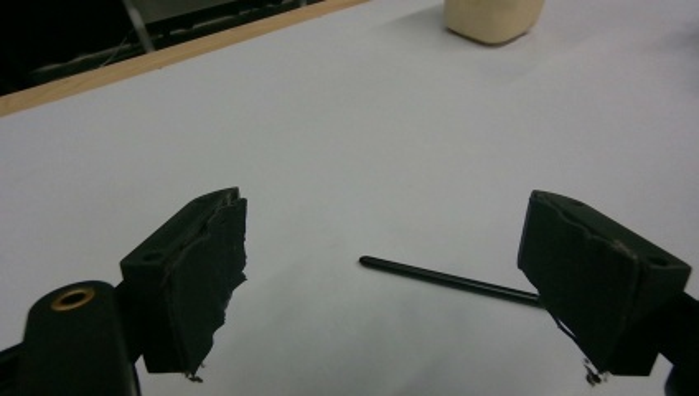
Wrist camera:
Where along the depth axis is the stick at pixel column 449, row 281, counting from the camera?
It's roughly 18.6 centimetres from the lens.
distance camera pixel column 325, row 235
Close to 21.1 centimetres.
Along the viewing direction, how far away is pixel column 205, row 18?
Around 197.9 centimetres.
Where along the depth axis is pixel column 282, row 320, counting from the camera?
Its depth is about 17.5 centimetres.
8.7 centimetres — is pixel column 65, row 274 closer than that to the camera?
no
